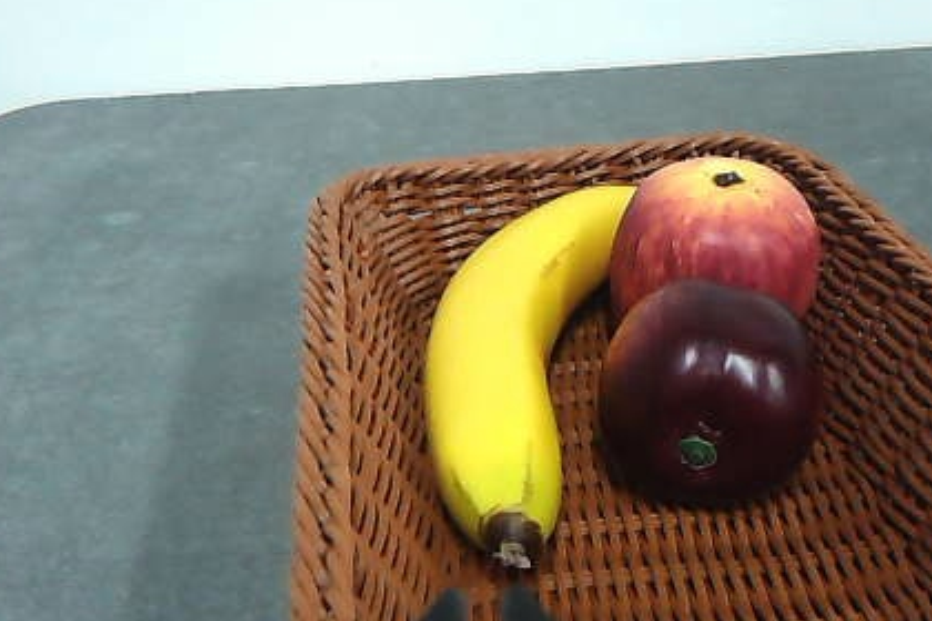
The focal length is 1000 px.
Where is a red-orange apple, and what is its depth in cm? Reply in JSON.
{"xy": [717, 229], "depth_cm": 31.6}
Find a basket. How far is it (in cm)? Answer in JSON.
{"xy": [913, 573], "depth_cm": 27.1}
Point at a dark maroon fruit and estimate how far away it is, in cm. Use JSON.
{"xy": [708, 393], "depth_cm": 27.0}
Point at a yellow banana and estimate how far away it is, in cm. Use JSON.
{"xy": [504, 375], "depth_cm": 29.1}
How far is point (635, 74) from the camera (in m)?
0.687
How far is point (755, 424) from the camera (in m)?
0.270
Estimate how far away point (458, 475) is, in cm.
26.3
